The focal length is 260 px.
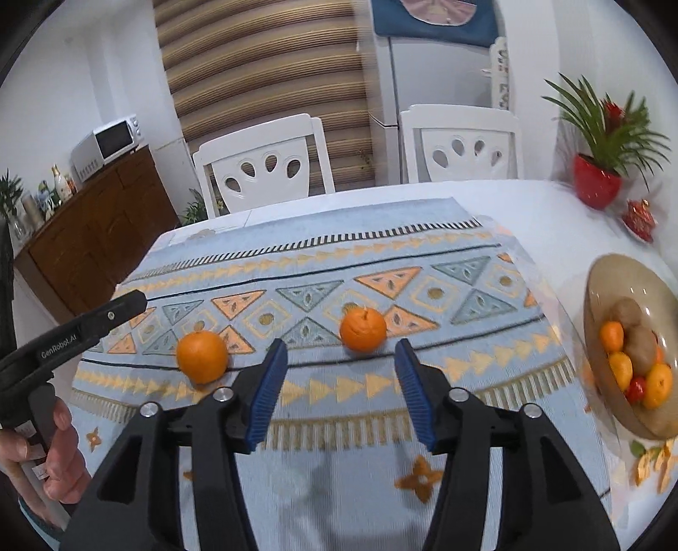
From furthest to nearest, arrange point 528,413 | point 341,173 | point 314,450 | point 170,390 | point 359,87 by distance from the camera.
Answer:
point 341,173, point 359,87, point 170,390, point 314,450, point 528,413

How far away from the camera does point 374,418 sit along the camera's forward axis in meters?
0.207

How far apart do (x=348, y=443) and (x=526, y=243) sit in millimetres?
397

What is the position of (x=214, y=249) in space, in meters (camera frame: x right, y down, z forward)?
(-0.229, -0.056, 0.439)

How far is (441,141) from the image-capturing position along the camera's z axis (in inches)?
22.18

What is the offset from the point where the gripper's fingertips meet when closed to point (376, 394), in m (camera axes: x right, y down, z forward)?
(0.032, 0.069, 0.094)

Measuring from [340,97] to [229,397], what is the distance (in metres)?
1.772

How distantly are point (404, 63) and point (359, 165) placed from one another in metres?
0.952

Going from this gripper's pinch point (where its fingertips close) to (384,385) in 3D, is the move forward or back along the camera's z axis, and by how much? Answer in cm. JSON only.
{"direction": "forward", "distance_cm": 9.9}

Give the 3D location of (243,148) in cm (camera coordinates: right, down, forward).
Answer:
(-25.4, -34.9, 60.1)

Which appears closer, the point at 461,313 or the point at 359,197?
the point at 461,313

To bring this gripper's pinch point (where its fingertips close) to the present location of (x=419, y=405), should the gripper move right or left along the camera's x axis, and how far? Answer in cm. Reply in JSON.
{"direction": "right", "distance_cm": 2.6}

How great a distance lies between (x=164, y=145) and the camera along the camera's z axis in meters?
1.410

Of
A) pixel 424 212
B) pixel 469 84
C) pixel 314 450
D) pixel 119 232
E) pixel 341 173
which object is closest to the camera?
pixel 314 450

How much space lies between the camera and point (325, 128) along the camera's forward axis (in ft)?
4.982

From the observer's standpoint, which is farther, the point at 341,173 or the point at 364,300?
the point at 341,173

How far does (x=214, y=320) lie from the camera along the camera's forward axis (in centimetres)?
31.4

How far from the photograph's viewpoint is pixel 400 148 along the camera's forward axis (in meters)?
1.017

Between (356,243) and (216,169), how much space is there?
19.99 inches

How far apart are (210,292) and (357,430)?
0.278 m

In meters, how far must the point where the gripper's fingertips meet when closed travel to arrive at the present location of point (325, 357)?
0.138

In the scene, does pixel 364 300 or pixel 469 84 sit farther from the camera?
pixel 469 84

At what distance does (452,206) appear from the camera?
17.36 inches

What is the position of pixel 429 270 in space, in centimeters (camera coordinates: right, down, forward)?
(11.3, -1.2, 31.8)

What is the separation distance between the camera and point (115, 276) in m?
1.040

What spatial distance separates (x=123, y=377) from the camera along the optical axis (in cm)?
25.6

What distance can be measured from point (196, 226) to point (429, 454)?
0.644 m
